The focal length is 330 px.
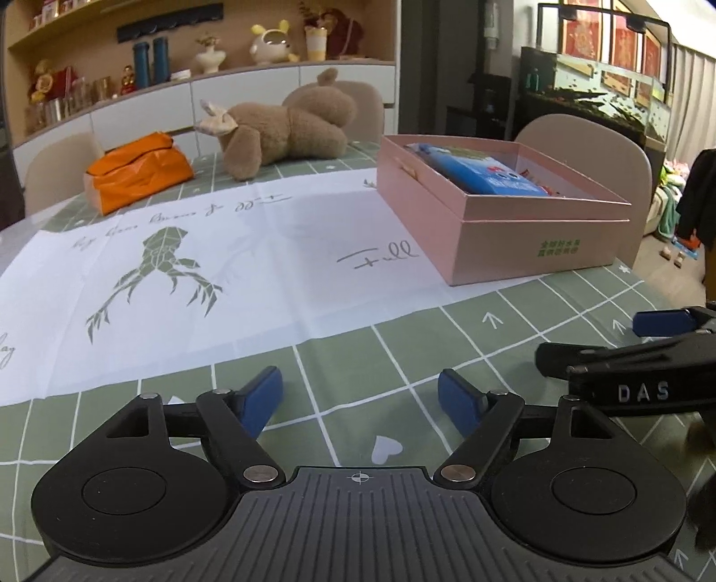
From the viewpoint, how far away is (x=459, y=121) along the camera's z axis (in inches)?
75.36

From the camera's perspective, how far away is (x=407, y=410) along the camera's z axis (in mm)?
151

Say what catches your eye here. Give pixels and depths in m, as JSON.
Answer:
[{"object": "blue snack packet", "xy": [481, 173], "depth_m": 0.243}, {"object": "pink cardboard box", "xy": [528, 233], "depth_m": 0.212}]

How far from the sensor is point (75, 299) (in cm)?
20.9

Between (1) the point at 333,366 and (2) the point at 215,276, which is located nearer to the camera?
(1) the point at 333,366

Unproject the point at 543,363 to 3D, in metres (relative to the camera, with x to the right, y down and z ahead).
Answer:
(0.099, 0.036, 0.158)

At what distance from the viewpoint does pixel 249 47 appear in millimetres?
1078

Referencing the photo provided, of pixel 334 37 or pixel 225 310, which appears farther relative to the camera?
pixel 334 37

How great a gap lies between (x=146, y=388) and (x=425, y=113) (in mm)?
3180

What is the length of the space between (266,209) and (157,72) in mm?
1184

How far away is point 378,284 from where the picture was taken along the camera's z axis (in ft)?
0.752

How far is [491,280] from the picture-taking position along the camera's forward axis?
0.232 m

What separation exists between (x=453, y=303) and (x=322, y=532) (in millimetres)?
184

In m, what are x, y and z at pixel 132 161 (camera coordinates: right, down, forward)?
(-0.314, -0.187, 0.362)

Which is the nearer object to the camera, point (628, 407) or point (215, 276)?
point (628, 407)

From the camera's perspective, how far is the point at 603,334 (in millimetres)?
187

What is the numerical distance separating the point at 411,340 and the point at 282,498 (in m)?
0.142

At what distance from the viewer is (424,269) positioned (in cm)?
24.5
